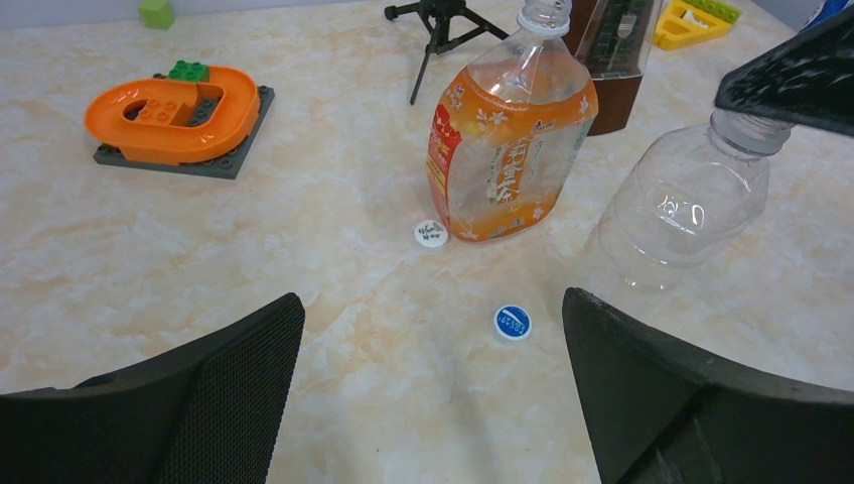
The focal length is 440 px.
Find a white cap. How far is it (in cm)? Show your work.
Pixel: (431, 234)
Opposite edges: (417, 226), (445, 243)
Size in pixels = √((445 − 417)² + (243 − 226)²) = 33 px
True size ≈ 2.9 cm
Depth = focal length × true size ÷ size in pixels = 440 × 2.9 ÷ 33 = 38.7 cm
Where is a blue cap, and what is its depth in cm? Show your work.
Pixel: (511, 322)
Opposite edges: (492, 322), (531, 322)
Size in pixels = 531 − 492 = 39 px
True size ≈ 2.9 cm
Depth = focal length × true size ÷ size in pixels = 440 × 2.9 ÷ 39 = 32.7 cm
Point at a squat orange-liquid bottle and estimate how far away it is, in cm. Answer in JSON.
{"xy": [517, 108], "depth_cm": 27.0}
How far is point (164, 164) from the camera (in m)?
0.40
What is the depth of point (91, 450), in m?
0.06
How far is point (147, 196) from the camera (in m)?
0.38
